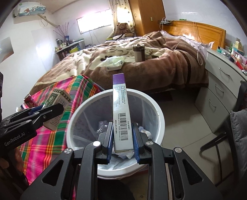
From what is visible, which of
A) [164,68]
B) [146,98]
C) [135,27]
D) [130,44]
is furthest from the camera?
[135,27]

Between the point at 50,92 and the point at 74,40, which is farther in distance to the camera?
the point at 74,40

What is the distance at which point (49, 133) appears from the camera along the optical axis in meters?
0.215

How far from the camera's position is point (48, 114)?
10.2 centimetres

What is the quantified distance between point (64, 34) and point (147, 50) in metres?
2.584

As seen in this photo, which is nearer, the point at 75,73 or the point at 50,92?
the point at 50,92

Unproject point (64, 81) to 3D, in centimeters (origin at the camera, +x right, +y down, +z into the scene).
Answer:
(-31.3, -11.8, 44.9)

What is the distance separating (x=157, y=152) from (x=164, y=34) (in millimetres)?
1573

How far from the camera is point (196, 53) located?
0.473 meters

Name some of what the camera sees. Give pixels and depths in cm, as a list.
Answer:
- white bin (160, 123): 18.0 cm
- purple-and-white box (122, 117): 11.3 cm

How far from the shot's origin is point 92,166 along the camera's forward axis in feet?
0.167

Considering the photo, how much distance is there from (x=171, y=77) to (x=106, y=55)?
1.797ft

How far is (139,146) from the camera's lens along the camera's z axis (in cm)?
7.4

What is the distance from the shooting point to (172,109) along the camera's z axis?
2.557ft

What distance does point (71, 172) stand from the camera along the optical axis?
0.048 m

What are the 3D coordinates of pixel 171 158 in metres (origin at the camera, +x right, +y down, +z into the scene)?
(0.042, 0.047, 0.061)

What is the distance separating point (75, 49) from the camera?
189.1 cm

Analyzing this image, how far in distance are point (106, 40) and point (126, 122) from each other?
2469mm
